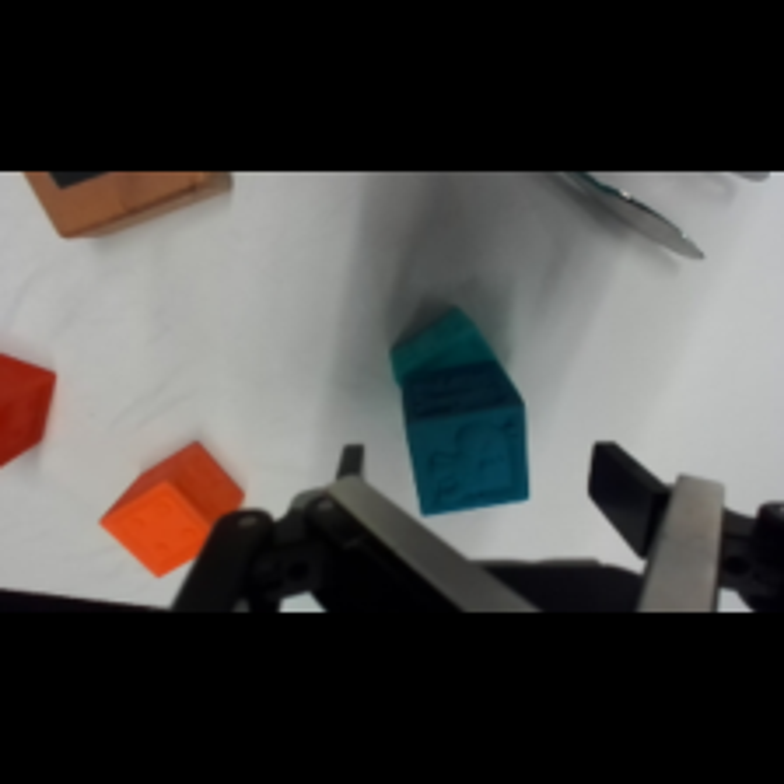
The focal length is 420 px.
### Could a parallel gripper set to 100mm close around the blue cube at 460,428?
yep

### How far away does the wooden block at 127,197 sit from the point where this was shot?
Its depth is about 215mm.

